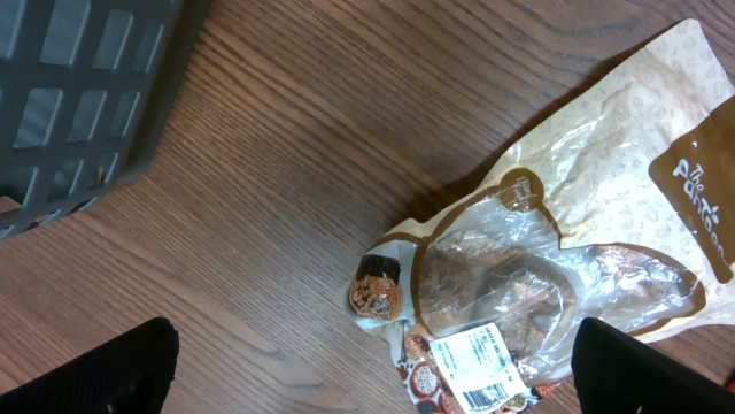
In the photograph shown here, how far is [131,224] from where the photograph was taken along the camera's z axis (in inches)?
10.63

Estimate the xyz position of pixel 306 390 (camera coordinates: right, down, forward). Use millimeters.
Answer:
(-46, 133, 271)

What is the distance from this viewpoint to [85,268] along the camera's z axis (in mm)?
287

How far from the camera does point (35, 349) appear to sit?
315 millimetres

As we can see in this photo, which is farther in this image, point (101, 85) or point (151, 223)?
point (151, 223)

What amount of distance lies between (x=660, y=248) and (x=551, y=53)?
4.38 inches

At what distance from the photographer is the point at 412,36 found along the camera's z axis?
20.6 cm

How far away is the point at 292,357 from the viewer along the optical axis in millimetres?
267

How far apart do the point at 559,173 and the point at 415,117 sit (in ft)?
0.27

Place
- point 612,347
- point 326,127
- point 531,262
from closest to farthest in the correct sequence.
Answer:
point 612,347
point 531,262
point 326,127

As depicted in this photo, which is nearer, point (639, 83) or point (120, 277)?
point (639, 83)

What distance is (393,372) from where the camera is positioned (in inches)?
9.96

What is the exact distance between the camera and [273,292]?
10.18 inches

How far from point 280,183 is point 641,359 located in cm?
20.7

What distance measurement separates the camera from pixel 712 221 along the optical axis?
0.562 ft

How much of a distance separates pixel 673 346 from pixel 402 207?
6.91 inches

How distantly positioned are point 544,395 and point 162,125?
0.29 meters

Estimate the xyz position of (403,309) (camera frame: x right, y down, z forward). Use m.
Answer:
(0.019, 0.057, 0.208)

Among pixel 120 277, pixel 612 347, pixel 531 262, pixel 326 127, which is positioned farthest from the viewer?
pixel 120 277

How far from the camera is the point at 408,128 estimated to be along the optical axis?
0.22 meters

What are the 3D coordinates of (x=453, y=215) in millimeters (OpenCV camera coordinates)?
(45, 4, 202)

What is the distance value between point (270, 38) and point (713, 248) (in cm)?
25.5
